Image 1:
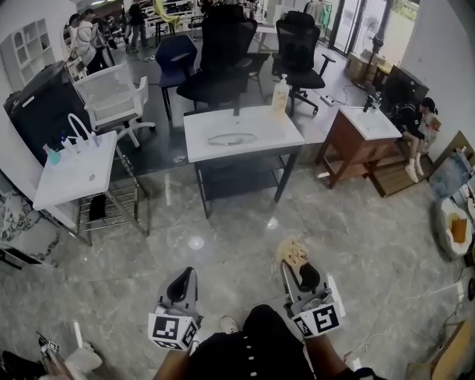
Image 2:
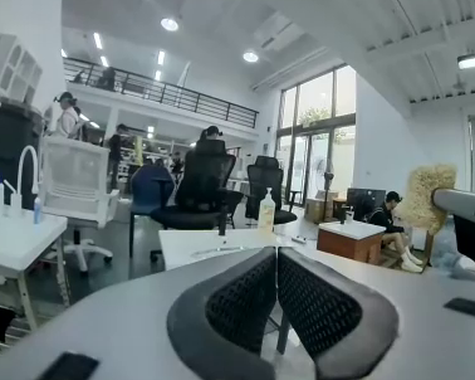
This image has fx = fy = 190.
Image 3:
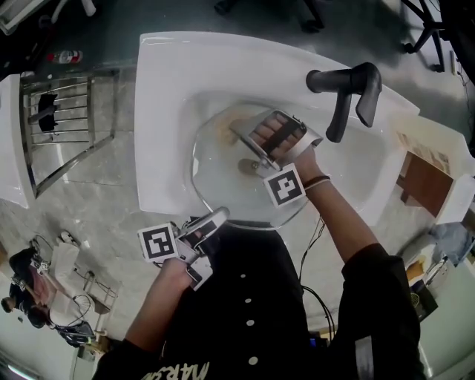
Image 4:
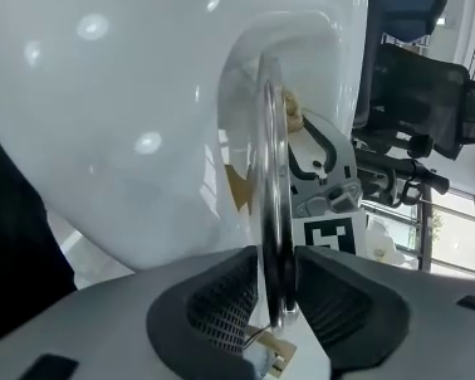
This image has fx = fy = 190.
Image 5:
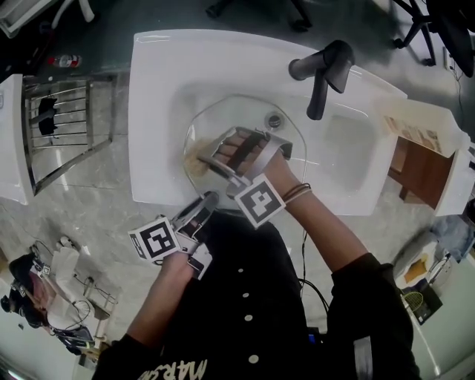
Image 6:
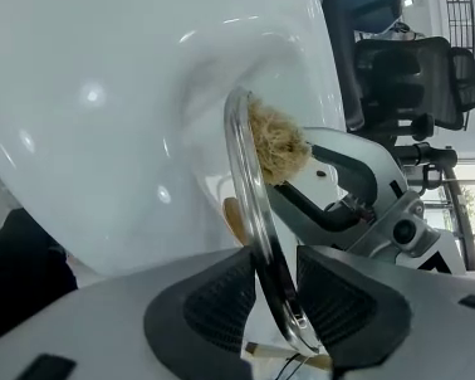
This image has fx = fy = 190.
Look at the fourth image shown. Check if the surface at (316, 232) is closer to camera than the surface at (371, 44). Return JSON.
{"estimate": true}
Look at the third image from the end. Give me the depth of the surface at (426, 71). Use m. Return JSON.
{"estimate_m": 0.52}
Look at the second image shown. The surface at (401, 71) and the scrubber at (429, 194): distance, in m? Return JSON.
{"estimate_m": 2.97}
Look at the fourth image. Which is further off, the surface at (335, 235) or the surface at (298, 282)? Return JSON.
{"estimate": "surface at (335, 235)"}
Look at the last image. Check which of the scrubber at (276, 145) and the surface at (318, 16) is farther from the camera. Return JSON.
{"estimate": "surface at (318, 16)"}
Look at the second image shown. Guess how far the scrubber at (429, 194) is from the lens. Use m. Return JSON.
{"estimate_m": 0.17}
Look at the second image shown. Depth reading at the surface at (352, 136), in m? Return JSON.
{"estimate_m": 3.88}
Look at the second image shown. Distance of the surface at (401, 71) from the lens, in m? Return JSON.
{"estimate_m": 1.68}
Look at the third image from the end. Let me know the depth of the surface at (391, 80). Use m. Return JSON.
{"estimate_m": 0.63}
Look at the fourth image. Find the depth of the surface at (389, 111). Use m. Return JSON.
{"estimate_m": 0.69}
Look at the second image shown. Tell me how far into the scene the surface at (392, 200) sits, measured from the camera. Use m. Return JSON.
{"estimate_m": 2.33}
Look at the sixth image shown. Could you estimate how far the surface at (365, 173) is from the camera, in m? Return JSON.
{"estimate_m": 0.12}
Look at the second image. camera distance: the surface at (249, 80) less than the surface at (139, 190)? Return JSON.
{"estimate": false}
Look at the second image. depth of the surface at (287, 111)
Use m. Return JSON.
{"estimate_m": 6.00}
